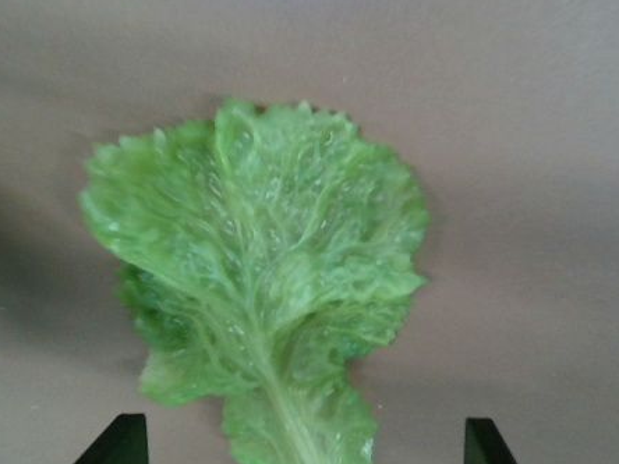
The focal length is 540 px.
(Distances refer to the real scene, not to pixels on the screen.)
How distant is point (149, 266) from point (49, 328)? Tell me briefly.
The 3D distance between point (49, 328) and point (149, 266) comes to 2.6in.
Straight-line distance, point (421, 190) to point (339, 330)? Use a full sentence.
The vector from point (421, 190) to point (339, 330) has a length of 2.3in.
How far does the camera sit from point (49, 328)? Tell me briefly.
Point (49, 328) lies at roughly 8.4in from the camera.
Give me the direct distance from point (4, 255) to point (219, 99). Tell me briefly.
The distance from point (4, 255) to point (219, 99) is 3.9in.
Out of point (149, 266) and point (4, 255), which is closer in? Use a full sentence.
Comparing point (149, 266) and point (4, 255), the smaller distance from the camera belongs to point (149, 266).
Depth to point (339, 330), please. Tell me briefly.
The image puts point (339, 330) at a depth of 7.6in.
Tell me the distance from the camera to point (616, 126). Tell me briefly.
Point (616, 126) lies at roughly 6.8in from the camera.
